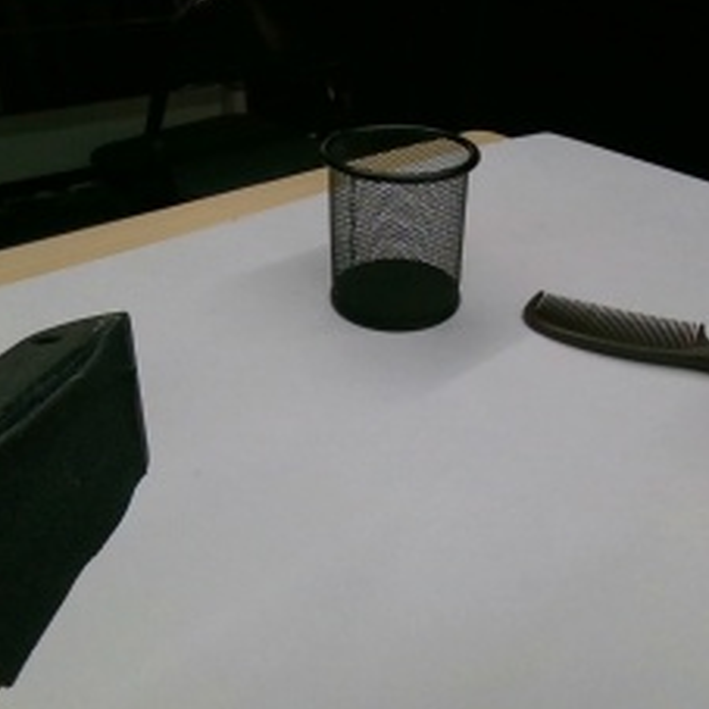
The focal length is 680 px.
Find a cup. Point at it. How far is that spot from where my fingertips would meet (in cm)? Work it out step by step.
Where the fingertips would meet: at (487, 349), depth ≈ 11.2 cm
Cup: at (416, 220), depth ≈ 36.9 cm
Ahead = object depth − fingertip depth = 36.9 − 11.2 = 25.7 cm
Right of the fingertips ≈ -1.6 cm
Down from the fingertips ≈ -6.6 cm
Total distance = √(ahead² + right² + down²) = √(25.7² + (-1.6)² + (-6.6)²) = 26.6 cm
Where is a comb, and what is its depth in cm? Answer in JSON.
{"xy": [632, 335], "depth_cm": 40.3}
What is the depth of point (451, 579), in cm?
26.4
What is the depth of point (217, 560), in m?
0.267
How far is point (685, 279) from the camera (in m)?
0.480
